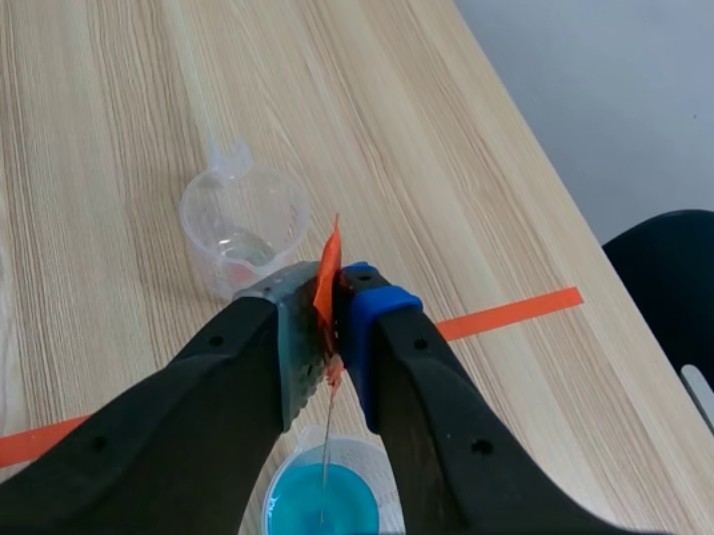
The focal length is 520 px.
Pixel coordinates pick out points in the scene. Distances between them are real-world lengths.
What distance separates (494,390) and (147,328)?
0.303 meters

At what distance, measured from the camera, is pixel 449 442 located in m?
0.065

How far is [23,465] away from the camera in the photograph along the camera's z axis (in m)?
0.362

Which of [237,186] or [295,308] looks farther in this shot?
[237,186]

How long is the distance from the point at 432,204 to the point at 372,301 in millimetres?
462

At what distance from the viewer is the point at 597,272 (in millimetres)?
564

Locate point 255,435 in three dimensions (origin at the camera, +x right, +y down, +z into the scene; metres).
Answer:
(-0.019, 0.031, 0.096)

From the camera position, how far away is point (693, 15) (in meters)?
0.779

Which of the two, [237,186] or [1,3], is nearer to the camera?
[237,186]

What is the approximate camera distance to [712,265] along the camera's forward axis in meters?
0.561

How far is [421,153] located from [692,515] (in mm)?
446

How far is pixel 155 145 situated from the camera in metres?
0.509

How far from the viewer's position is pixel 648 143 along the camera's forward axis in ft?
3.224

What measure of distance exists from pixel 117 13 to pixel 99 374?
405mm

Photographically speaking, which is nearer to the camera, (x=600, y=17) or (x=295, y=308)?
(x=295, y=308)

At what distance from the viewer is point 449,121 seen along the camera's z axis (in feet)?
2.035

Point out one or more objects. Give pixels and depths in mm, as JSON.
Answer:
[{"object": "strip", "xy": [325, 467], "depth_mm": 387}, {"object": "blue cup", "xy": [325, 510], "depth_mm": 381}]

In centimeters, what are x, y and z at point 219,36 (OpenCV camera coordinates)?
(-15.6, -26.2, 59.9)
